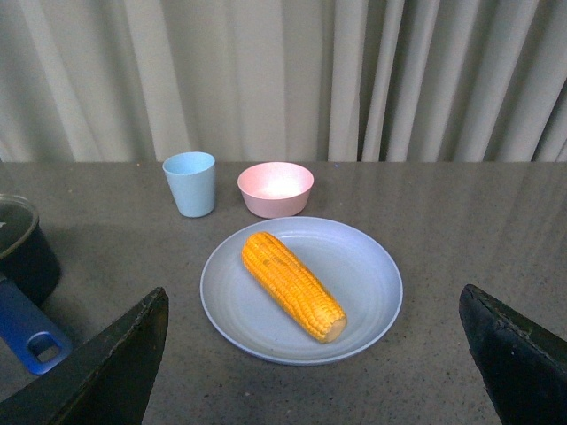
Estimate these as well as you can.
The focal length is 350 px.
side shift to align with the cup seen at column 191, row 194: left 14 centimeters
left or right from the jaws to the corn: left
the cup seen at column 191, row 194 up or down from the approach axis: down
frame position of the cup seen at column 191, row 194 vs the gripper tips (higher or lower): higher
